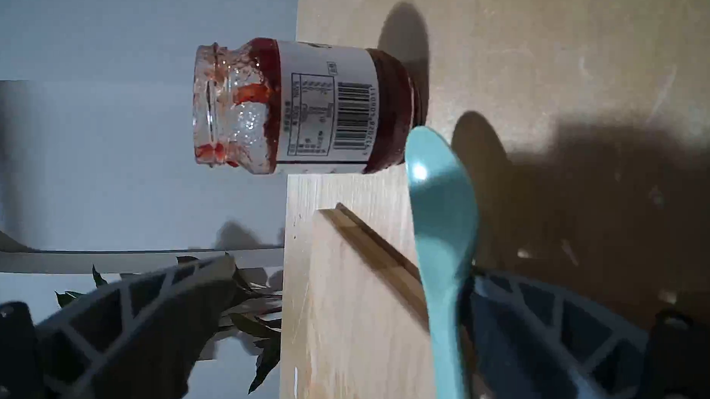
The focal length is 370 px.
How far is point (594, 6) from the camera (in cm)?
7.9
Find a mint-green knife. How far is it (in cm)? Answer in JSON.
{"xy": [439, 185], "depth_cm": 11.5}
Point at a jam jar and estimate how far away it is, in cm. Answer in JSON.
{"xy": [276, 103], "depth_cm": 13.4}
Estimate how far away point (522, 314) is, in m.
0.076
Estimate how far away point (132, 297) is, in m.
0.079
